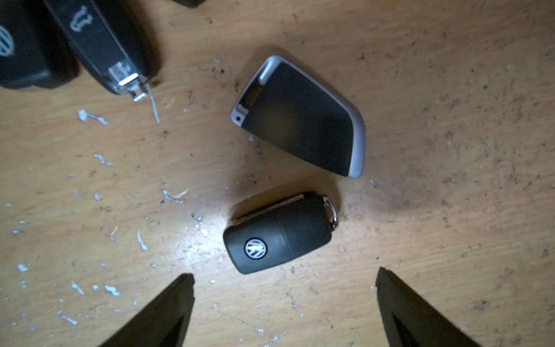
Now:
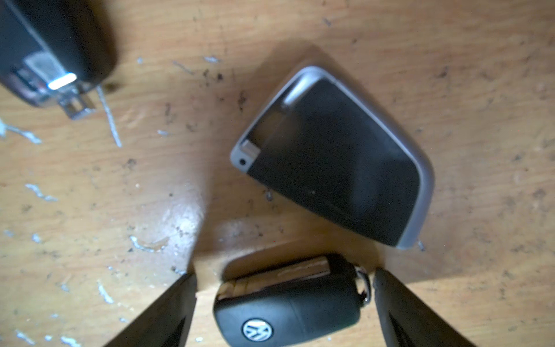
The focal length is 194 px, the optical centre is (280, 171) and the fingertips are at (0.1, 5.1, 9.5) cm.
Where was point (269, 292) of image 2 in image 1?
[262, 216]
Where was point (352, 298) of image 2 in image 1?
[322, 217]
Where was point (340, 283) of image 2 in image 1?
[312, 207]
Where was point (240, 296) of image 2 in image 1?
[242, 223]
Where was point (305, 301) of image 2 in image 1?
[287, 220]
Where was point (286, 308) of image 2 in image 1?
[275, 227]
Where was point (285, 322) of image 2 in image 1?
[275, 239]
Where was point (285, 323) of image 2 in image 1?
[274, 240]
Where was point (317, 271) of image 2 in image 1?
[295, 199]
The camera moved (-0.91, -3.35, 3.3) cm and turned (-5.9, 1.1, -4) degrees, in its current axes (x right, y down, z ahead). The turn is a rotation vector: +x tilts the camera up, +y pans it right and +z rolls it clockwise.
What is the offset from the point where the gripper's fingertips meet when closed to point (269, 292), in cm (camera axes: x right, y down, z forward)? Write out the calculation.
Same point in image 1: (262, 216)
Lens distortion: small
Without the rotation = (262, 216) rotated by (5.9, -1.1, 4) degrees = (256, 194)
Parallax in y = 194 - 292 = -98 px
Pixels from centre = 194 - 171 = 23 px
Depth = (focal length × move down - pixels from centre × move ahead) / parallax = (194 × (-3.35) - 23 × 3.3) / (-98) = (-649.9 - 75.9) / (-98) = -725.8 / (-98) = 7.4 cm
Right of the camera ≈ -0.4 cm
Down from the camera ≈ 4.3 cm
Offset = (right, down, depth) - fingertips = (-0.4, 4.3, 7.4) - (0.1, 5.1, 9.5) = (-0.5, -0.8, -2.1) cm
Would the fingertips close on that exact spot? maybe
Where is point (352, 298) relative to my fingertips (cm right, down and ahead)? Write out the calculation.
Same point in image 1: (322, 217)
Lens distortion: small
Without the rotation = (322, 217) rotated by (5.9, -1.1, 4) degrees = (315, 199)
Parallax in y = 199 - 298 = -99 px
Pixels from centre = 199 - 171 = 28 px
Depth = (focal length × move down - pixels from centre × move ahead) / parallax = (194 × (-3.35) - 28 × 3.3) / (-99) = (-649.9 - 92.4) / (-99) = -742.3 / (-99) = 7.5 cm
Right of the camera ≈ 2.8 cm
Down from the camera ≈ 4.6 cm
Offset = (right, down, depth) - fingertips = (2.8, 4.6, 7.5) - (0.1, 5.1, 9.5) = (2.7, -0.5, -2.0) cm
Would the fingertips close on that exact spot? maybe
